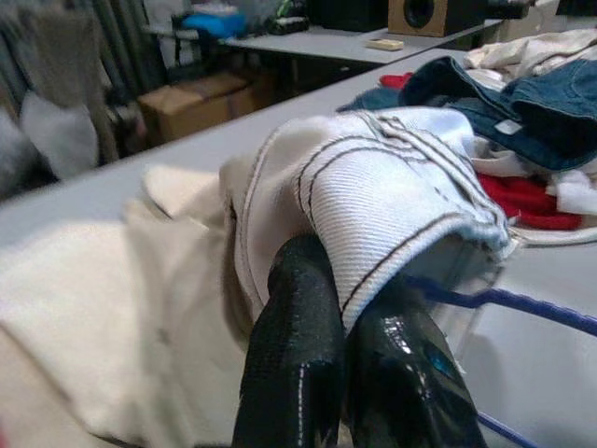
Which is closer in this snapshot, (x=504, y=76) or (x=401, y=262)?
(x=401, y=262)

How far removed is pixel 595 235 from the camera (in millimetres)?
352

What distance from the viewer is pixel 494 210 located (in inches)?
5.05

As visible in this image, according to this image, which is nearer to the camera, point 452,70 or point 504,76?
point 452,70

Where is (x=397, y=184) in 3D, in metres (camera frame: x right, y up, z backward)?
(0.021, 0.010, -0.081)

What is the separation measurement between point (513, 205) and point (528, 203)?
1.4 cm

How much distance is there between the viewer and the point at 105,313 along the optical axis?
271 millimetres

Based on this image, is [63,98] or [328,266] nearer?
[328,266]

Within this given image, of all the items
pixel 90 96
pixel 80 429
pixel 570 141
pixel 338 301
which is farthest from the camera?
pixel 90 96

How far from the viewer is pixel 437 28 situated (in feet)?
3.523

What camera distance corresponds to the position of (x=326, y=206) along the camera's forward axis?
76mm

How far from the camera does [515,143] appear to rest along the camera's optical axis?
15.42 inches

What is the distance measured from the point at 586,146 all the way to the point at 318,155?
382mm

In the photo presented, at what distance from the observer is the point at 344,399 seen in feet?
0.204

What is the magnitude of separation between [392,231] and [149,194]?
0.433 meters

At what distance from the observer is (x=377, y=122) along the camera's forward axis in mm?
124

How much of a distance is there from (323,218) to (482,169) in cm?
38.0

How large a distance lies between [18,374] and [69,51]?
1.066 meters

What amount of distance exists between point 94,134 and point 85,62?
0.194 meters

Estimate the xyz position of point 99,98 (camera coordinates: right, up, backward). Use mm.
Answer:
(-566, 370, -1058)

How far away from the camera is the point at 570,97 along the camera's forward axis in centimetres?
35.9

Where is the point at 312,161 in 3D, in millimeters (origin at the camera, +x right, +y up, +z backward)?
(3, 16, -91)

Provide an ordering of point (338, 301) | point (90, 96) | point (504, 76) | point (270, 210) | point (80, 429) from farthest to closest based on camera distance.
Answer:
1. point (90, 96)
2. point (504, 76)
3. point (80, 429)
4. point (270, 210)
5. point (338, 301)
